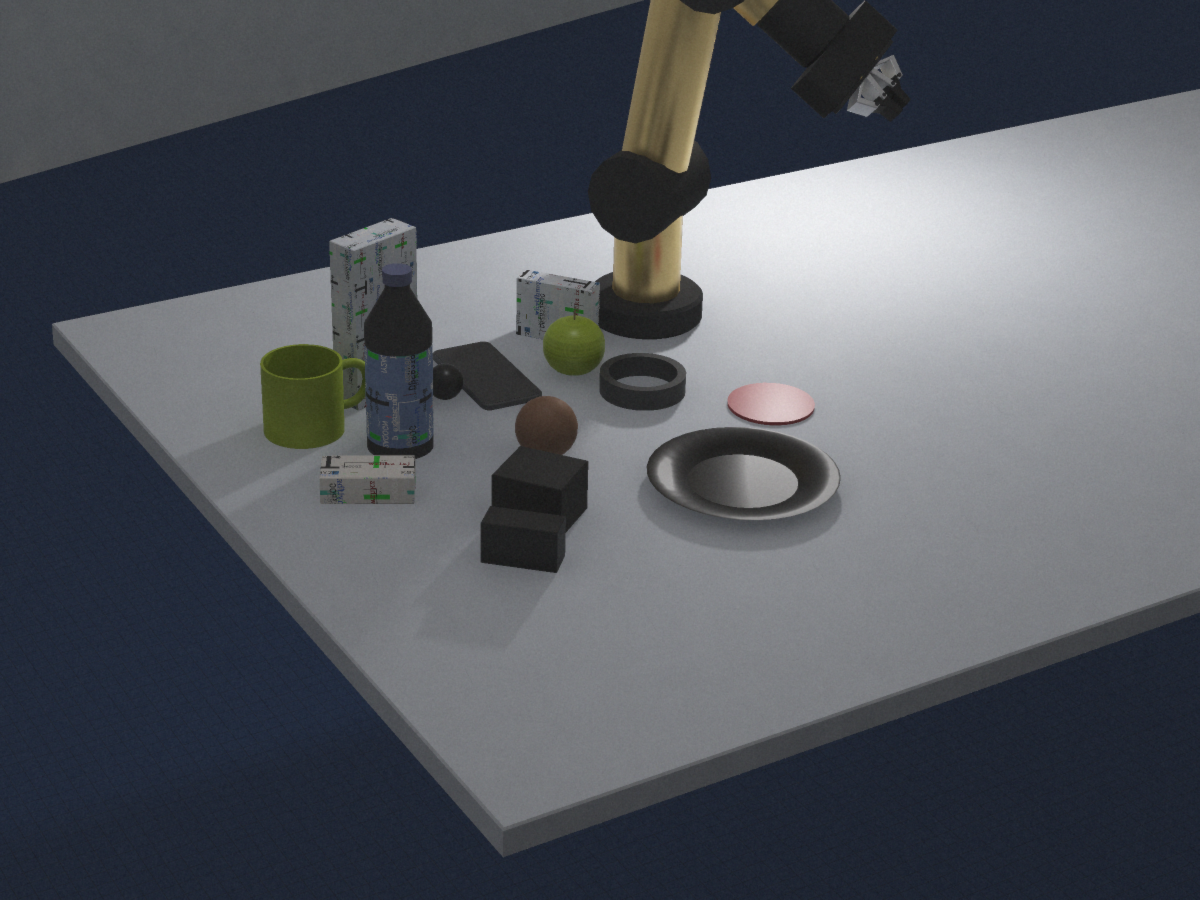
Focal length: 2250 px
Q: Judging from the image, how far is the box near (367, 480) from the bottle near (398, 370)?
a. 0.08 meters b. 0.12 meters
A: b
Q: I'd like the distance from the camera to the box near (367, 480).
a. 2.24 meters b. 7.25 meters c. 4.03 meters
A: a
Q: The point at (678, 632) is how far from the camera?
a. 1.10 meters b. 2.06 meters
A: b
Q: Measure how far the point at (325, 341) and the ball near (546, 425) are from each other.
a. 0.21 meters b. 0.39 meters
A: b
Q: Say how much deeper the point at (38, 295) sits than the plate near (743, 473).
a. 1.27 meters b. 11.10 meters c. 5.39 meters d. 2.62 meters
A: d
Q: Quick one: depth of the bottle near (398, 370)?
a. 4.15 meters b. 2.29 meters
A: b
